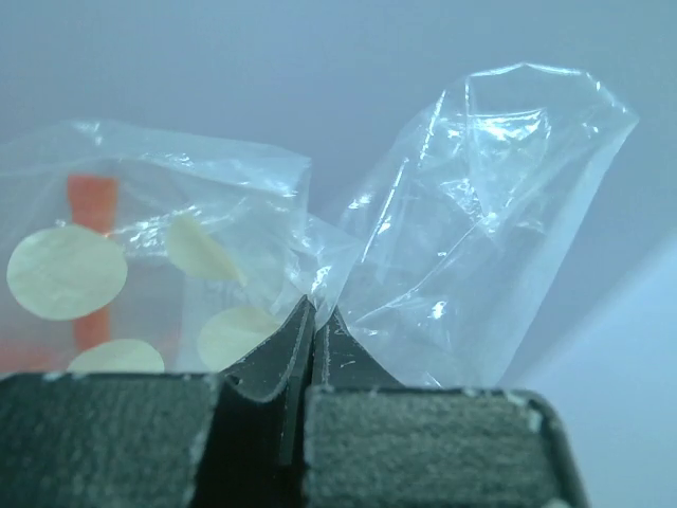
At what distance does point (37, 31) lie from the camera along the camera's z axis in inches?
13.88

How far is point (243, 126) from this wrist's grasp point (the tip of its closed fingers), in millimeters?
316

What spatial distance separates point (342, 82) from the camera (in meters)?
0.383

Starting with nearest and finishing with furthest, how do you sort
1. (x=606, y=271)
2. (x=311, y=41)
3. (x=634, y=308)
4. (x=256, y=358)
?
(x=256, y=358) → (x=311, y=41) → (x=606, y=271) → (x=634, y=308)

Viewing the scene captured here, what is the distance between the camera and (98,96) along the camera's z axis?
37.8cm

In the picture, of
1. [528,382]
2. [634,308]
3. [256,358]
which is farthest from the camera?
[528,382]

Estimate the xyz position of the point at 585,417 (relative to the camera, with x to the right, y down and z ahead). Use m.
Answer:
(0.488, 0.316, 0.805)

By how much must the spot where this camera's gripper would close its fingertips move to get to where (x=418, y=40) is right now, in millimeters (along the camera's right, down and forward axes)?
(78, -210, 218)

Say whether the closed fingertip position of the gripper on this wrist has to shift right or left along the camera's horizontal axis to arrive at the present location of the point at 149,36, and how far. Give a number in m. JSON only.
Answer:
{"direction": "left", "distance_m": 0.161}

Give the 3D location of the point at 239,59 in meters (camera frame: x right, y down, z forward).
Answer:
(-0.089, -0.180, 0.377)

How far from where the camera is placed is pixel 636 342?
720mm

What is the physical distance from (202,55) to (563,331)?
2.300 ft

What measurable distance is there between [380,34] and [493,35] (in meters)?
0.105

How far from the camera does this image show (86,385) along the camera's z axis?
0.033 meters

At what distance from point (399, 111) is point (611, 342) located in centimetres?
66.4

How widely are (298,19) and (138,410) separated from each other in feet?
1.294

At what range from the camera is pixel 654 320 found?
0.671m

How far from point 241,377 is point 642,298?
0.800m

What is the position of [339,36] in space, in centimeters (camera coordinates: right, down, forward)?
(0.2, -19.3, 36.2)

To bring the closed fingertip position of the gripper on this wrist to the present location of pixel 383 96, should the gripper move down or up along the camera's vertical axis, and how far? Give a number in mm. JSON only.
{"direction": "up", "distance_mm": 170}

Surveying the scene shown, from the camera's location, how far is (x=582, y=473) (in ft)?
2.571

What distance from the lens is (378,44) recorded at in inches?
14.45

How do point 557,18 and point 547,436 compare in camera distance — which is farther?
point 557,18

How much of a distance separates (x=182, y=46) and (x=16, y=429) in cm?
41.1

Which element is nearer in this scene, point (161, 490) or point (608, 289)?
point (161, 490)

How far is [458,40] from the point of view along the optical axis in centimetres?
37.2

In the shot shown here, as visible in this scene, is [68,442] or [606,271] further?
[606,271]
